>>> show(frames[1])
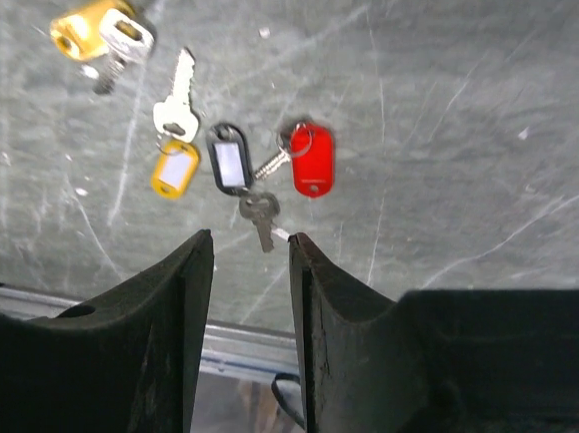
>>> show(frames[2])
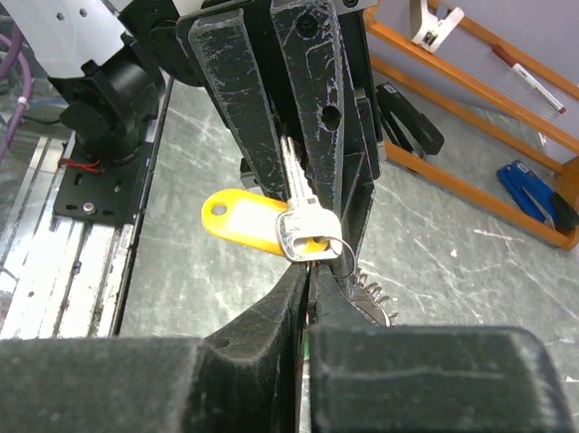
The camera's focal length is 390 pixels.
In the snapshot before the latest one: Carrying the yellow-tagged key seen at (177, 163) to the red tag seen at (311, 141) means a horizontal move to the right in the frame.
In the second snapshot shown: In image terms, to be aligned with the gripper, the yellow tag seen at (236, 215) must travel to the right.
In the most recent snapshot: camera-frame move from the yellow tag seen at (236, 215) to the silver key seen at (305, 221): 25 mm to the right, 2 mm down and 1 mm back
